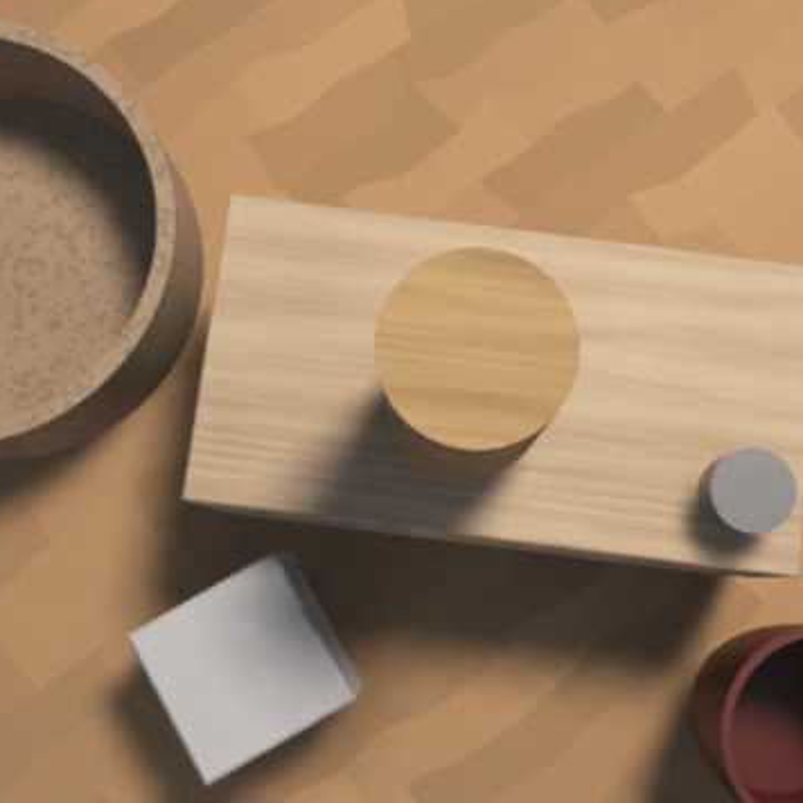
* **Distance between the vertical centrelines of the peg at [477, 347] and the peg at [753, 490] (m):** 0.059 m
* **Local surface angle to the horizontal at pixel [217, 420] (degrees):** 0°
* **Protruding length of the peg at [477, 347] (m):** 0.061 m
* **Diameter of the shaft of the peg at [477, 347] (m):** 0.032 m
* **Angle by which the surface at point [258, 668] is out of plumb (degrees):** 90°
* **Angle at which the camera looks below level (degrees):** 82°
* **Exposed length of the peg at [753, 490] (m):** 0.012 m
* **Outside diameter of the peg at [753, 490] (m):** 0.017 m
